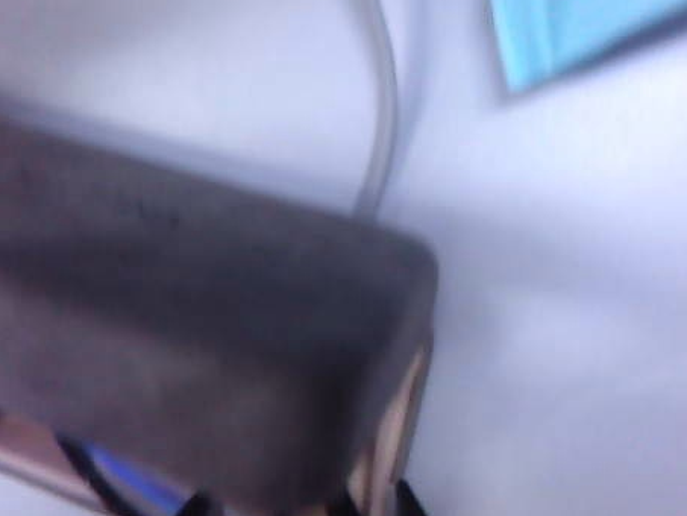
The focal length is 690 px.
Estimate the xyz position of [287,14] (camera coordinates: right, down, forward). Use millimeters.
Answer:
(-13, -56, 156)

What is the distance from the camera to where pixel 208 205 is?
0.122 m

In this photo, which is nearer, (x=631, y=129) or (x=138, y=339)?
(x=138, y=339)

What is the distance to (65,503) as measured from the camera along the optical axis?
18.5cm

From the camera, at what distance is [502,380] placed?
15.2 cm

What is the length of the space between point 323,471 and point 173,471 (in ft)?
0.054

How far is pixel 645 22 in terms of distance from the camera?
0.358 ft

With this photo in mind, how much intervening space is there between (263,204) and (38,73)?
8.5 centimetres

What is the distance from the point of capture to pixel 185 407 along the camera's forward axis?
3.00 inches

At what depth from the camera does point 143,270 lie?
0.300 ft

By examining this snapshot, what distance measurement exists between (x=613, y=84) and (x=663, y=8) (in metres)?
0.032

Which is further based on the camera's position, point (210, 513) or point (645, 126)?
point (645, 126)

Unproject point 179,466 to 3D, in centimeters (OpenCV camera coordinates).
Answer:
(-1.8, 2.3, 7.7)

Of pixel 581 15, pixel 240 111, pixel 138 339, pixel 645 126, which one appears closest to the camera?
pixel 138 339

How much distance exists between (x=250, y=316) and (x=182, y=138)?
0.307ft

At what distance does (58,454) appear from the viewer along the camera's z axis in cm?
17.6

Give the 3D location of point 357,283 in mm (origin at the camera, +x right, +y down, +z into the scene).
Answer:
(2, 4, 100)

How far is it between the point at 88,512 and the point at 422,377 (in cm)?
9.6

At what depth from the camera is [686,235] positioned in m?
0.139

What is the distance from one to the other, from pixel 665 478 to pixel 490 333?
0.046m

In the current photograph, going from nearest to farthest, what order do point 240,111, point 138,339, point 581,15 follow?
point 138,339 < point 581,15 < point 240,111

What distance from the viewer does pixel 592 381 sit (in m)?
0.147

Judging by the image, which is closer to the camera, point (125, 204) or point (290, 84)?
point (125, 204)
